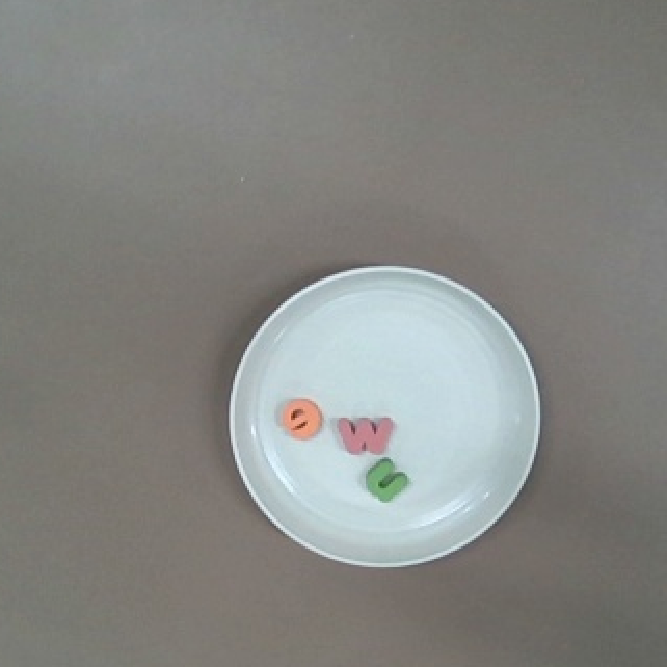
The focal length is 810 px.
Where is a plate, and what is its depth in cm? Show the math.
Pixel: (406, 345)
Edges: (229, 416), (539, 416)
Size in the image = 539 − 229 = 310 px
True size ≈ 19.7 cm
Depth = focal length × true size / size in the image = 810 × 19.7 / 310 = 51.5 cm
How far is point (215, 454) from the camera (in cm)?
54.8
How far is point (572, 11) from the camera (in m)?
0.473
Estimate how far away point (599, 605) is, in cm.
56.3
